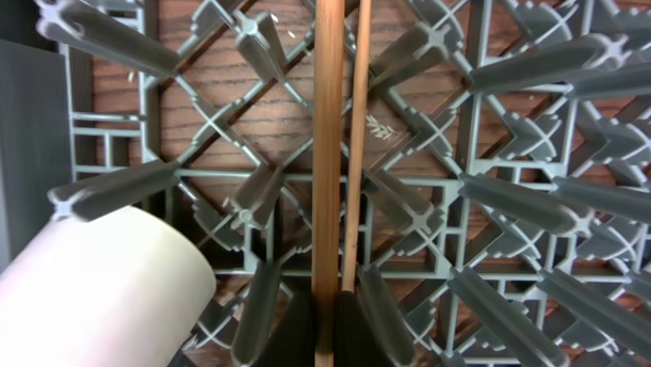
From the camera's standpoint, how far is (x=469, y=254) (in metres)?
0.193

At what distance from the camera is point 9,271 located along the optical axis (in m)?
0.115

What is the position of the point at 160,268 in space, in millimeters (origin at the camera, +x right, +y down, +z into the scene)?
(-60, 31, 125)

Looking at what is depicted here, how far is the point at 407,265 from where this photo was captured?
0.196 meters

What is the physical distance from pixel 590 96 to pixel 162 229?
0.205 m

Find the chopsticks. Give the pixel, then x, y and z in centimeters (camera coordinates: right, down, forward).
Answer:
(329, 153), at (0.1, -0.8, 9.2)

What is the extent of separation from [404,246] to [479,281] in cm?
4.2

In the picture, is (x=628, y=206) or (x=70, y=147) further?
(x=70, y=147)

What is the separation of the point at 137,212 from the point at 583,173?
232mm

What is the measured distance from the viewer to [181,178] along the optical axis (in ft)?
0.575

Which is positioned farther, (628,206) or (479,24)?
(479,24)

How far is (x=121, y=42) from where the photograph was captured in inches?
4.59

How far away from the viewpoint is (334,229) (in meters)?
0.095

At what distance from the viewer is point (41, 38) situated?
15.3cm

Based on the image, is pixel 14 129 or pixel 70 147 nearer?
pixel 14 129

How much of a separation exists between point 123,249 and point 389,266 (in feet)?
0.435

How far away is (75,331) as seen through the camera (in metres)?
0.102

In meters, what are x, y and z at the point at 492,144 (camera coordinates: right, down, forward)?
(0.093, -0.021, 0.191)
